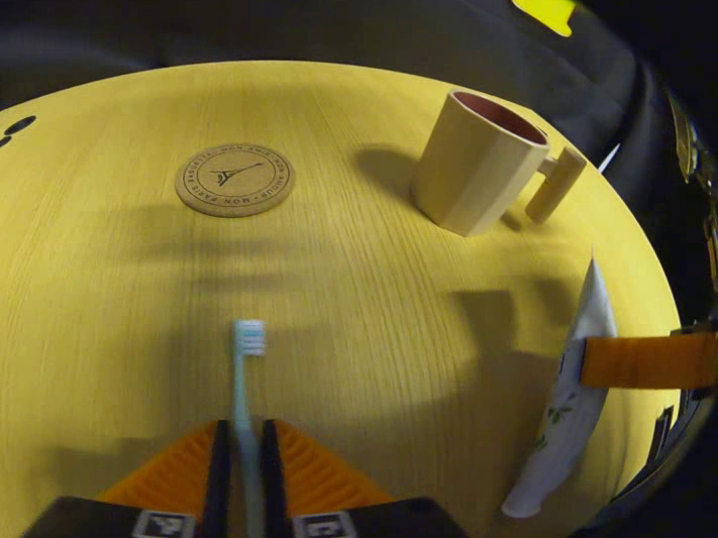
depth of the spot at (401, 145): 32.4 cm
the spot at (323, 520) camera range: 5.8 cm
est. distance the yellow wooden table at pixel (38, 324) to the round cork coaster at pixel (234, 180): 18.8 cm
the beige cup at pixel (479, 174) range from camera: 19.7 cm
